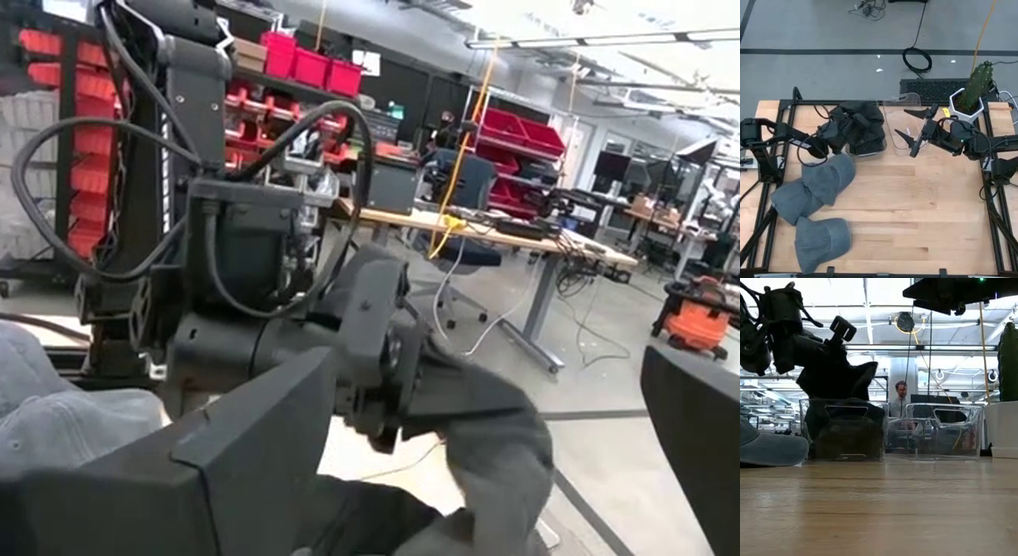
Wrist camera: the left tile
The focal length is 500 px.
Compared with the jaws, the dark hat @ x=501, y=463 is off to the right.
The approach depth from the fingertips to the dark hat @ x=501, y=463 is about 12.3 cm.
